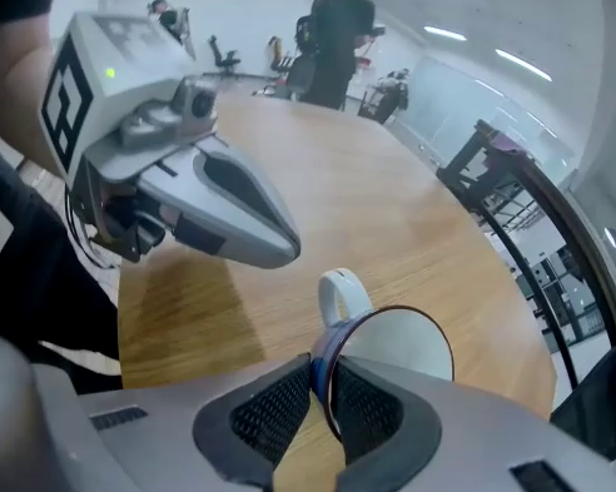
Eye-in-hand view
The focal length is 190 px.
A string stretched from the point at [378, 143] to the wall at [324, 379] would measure 0.681 meters.
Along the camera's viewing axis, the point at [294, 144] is 0.394 meters out.
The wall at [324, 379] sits 0.084 meters from the camera.
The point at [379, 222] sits 0.306 meters from the camera.
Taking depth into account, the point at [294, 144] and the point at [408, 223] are 0.292 meters apart.
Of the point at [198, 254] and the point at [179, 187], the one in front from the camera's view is the point at [179, 187].
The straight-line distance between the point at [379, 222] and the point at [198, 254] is 0.271 meters.
